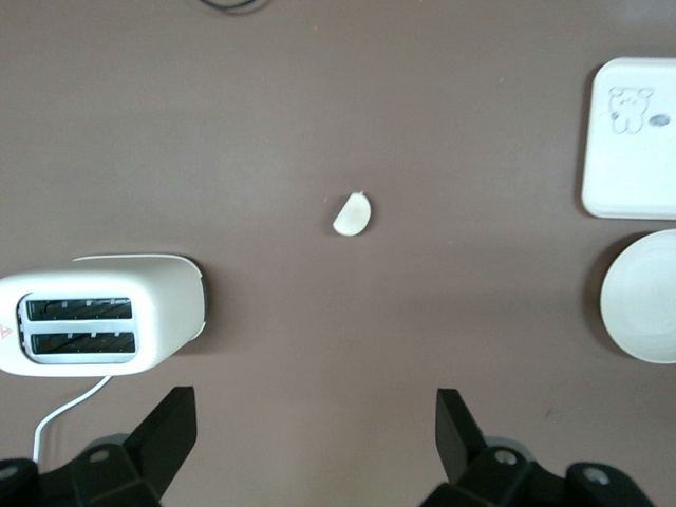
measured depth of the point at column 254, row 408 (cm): 65.3
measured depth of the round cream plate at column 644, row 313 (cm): 61.2
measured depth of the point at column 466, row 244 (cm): 61.3
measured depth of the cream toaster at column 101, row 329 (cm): 49.7
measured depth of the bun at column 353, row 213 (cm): 58.9
